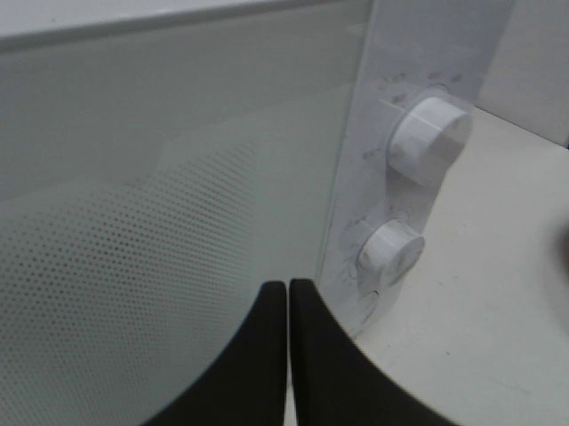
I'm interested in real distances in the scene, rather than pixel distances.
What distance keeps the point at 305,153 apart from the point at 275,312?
3.11 inches

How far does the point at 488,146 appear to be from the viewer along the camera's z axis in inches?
22.12

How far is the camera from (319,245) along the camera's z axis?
205 millimetres

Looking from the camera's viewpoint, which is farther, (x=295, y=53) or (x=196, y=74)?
(x=295, y=53)

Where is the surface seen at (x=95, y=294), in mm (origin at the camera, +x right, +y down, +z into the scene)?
(-53, 29, 125)

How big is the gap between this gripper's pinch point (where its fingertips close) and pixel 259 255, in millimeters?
55

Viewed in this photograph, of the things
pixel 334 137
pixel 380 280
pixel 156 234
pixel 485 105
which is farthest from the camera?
pixel 485 105

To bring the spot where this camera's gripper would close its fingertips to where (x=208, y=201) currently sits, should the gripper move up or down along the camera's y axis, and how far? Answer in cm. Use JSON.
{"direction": "up", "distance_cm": 2.9}

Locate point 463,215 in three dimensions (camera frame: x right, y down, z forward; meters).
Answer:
(0.186, 0.022, 0.454)

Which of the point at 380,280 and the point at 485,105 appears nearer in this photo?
the point at 380,280

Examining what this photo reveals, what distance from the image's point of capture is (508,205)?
1.546ft

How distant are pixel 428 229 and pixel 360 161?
0.883 ft

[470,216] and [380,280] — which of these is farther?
[470,216]

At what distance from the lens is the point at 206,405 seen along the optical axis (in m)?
0.066

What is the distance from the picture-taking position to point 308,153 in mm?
165

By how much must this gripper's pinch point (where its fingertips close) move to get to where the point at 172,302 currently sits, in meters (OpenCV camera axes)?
(-0.038, 0.005, 0.029)

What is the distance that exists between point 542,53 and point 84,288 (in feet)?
2.003

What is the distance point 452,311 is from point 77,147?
33.5 cm

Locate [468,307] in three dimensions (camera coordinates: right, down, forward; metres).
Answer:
(0.153, 0.094, 0.363)

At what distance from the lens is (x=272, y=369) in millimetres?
77

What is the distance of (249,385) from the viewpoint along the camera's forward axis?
0.072 meters

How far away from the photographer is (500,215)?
1.501 feet

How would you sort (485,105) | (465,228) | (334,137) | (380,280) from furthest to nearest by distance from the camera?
(485,105) → (465,228) → (380,280) → (334,137)

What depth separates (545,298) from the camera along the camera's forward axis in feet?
1.232

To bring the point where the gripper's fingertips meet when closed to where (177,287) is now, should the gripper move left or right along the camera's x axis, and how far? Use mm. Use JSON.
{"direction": "left", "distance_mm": 35}

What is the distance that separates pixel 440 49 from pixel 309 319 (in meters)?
0.147

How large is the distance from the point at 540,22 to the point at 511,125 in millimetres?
133
